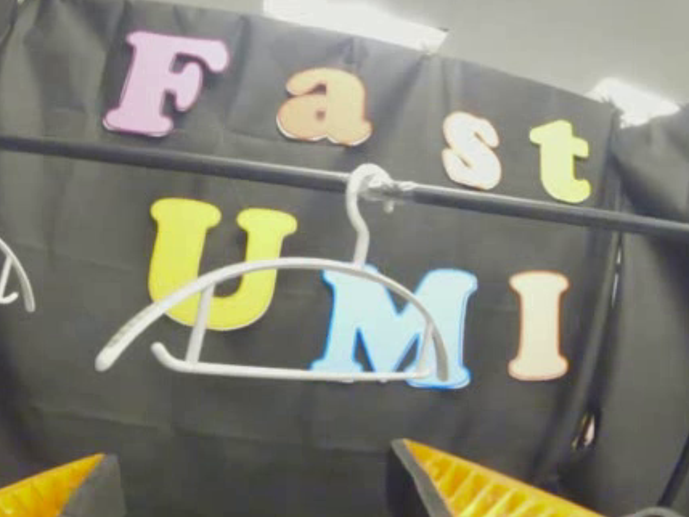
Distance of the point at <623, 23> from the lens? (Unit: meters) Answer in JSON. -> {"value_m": 2.416}
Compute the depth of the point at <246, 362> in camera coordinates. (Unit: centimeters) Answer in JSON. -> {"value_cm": 109.3}
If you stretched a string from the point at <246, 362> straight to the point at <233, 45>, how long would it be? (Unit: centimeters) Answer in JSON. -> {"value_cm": 100.3}
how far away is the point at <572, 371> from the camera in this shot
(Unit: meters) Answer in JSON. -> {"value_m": 1.309}
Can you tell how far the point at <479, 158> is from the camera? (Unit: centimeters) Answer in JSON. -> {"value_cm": 142.1}
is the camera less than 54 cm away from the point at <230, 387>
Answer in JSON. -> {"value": false}
